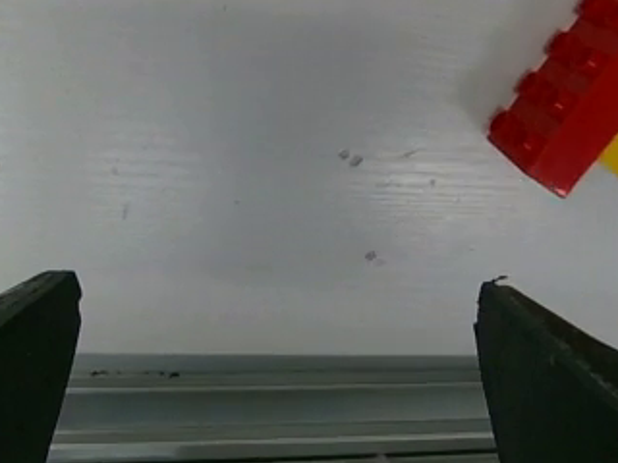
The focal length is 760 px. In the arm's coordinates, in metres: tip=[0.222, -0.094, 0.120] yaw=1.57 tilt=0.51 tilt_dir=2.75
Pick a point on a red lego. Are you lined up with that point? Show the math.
Red lego: at (609, 60)
Where the gripper would land: (215, 130)
Offset right in the picture ≈ 0.117 m
Offset up in the picture ≈ 0.026 m
Picture right, in the arm's axes = (cos(yaw), sin(yaw)) = (cos(1.57), sin(1.57)) = (0.001, 1.000)
Picture up, in the arm's axes = (-sin(yaw), cos(yaw)) = (-1.000, 0.001)
Move = offset right × picture right + offset up × picture up = 0.117 × (0.001, 1.000) + 0.026 × (-1.000, 0.001) = (-0.026, 0.117) m
Target = tip + move = (0.222, -0.094) + (-0.026, 0.117) = (0.196, 0.023) m
Length of the move = √((-0.026)² + 0.117²) = 0.120 m
Lined up (within 0.02 m)? 0.120 ≥ 0.02, so no
